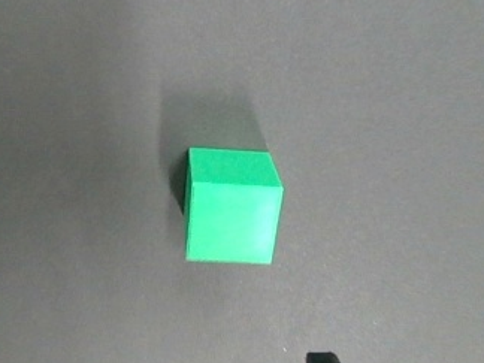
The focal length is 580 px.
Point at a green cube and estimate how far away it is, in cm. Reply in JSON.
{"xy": [232, 203], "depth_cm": 21.9}
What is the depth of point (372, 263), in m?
0.272
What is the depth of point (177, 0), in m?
0.219
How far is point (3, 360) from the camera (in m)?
0.295
